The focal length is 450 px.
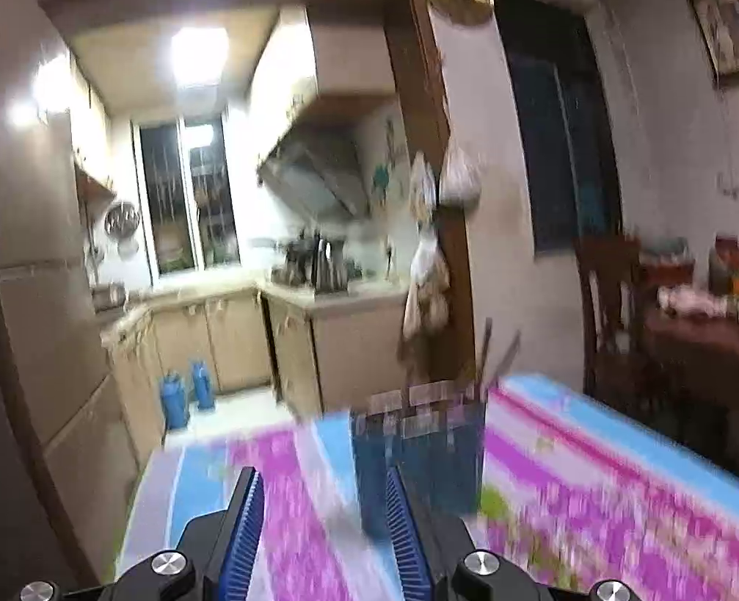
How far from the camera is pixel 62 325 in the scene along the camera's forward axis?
89.5 centimetres

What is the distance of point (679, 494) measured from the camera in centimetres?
44.3

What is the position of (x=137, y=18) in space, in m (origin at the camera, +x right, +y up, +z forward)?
(-0.882, 1.186, 1.396)

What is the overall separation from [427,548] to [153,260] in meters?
3.729

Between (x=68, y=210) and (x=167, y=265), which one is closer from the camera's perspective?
(x=68, y=210)

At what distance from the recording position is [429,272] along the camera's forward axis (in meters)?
1.780

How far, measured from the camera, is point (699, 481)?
0.456 meters

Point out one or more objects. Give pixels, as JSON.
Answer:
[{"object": "blue mesh utensil holder", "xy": [424, 458]}]

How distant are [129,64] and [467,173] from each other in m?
2.178

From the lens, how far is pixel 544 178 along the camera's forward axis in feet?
6.401

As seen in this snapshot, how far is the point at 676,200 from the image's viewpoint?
2004 mm

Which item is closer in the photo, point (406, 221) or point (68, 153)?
point (68, 153)

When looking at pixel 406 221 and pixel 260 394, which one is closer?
pixel 406 221

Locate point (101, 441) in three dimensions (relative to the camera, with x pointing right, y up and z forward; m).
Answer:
(-0.693, -0.351, 0.982)

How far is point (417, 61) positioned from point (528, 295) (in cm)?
108.5

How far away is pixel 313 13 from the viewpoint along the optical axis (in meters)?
1.706

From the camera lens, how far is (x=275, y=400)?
3040 millimetres

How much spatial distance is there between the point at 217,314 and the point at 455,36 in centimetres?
238.6
